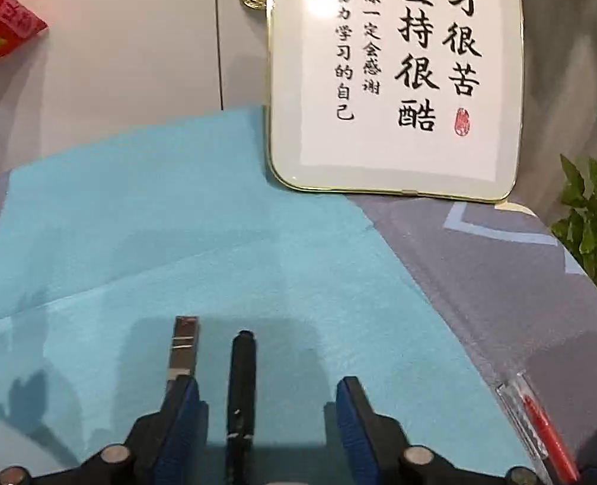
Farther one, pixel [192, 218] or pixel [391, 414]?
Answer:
pixel [192, 218]
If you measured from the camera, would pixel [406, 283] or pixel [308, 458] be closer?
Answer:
pixel [308, 458]
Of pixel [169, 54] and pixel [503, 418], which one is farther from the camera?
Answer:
pixel [169, 54]
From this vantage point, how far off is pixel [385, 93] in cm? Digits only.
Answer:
22.2
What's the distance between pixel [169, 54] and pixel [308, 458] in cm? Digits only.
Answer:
50.3
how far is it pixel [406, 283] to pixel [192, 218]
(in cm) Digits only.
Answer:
13.1
